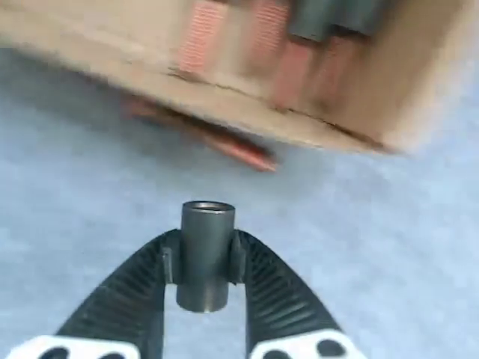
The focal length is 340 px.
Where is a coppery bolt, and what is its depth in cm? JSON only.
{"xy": [233, 149], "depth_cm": 15.8}
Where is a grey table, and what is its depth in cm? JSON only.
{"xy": [374, 247], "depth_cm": 17.2}
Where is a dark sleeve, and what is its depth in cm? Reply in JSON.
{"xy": [207, 224], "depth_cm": 11.2}
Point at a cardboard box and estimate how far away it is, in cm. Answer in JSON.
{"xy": [150, 57], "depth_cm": 15.7}
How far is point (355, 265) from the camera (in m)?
0.175
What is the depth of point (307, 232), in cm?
17.2
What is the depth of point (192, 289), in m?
0.116
